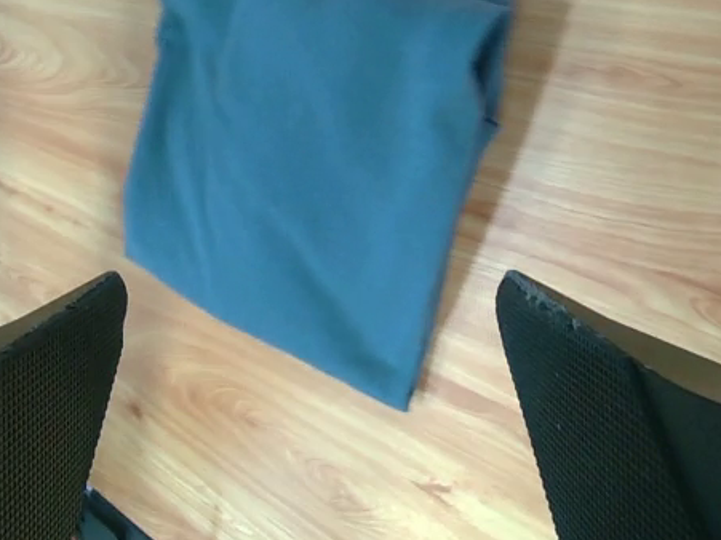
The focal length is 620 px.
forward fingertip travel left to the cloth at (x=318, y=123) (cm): 13.8
